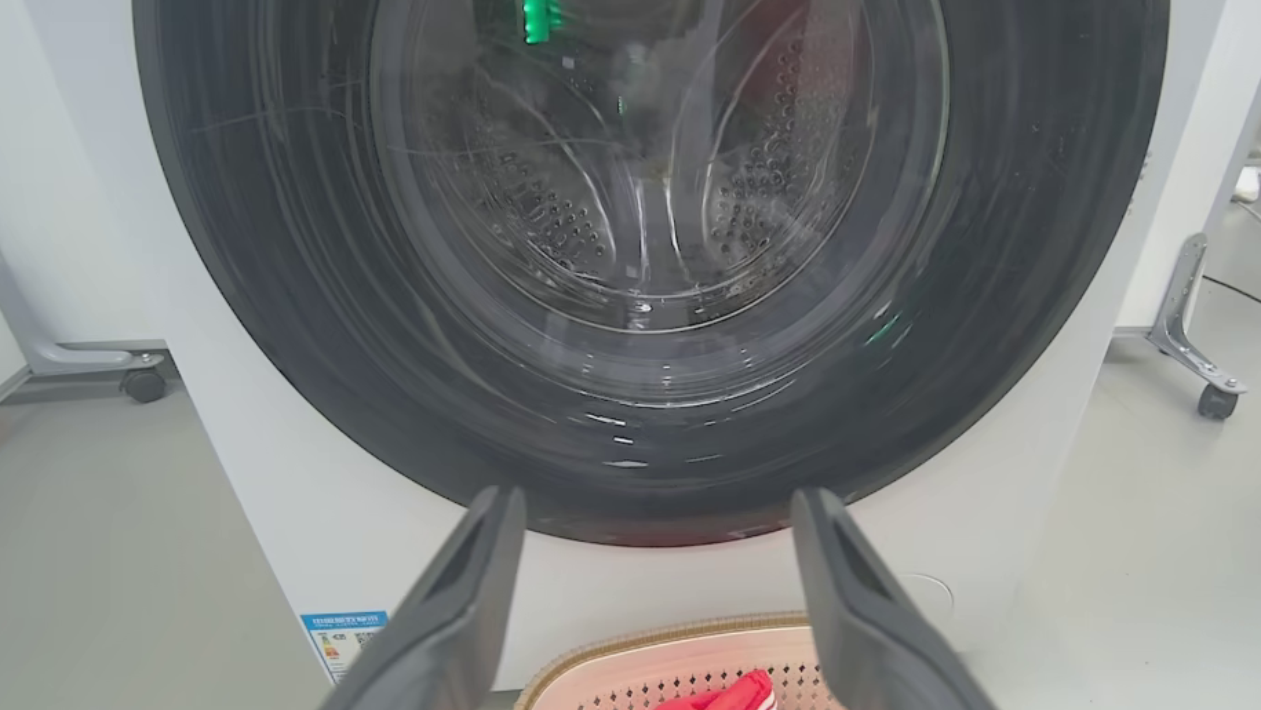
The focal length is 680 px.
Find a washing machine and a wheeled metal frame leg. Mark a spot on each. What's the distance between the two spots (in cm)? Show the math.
Washing machine: at (619, 196), depth ≈ 35.7 cm
Wheeled metal frame leg: at (1225, 389), depth ≈ 86.9 cm
Offset in the image plane ≈ 75.3 cm
Depth offset = 86.9 - 35.7 = 51.2 cm
Straight-line distance = √(offset in the image plane² + depth offset²) = √(75.3² + 51.2²) = 91.1 cm
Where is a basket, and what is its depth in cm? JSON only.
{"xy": [612, 678], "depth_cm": 43.0}
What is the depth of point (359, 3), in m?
0.27
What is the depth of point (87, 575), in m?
0.60
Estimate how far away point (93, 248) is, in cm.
77.4
